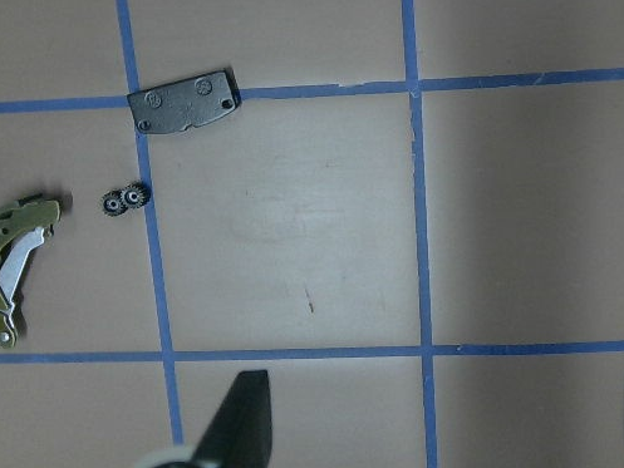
Query: What lateral correction lines the TCP up with the gear at 124,198 (millimetres)?
Result: 253 to the left
Query: Compute the depth of the gear at 124,198 in camera coordinates. Measure in millimetres. Number only.
Result: 506
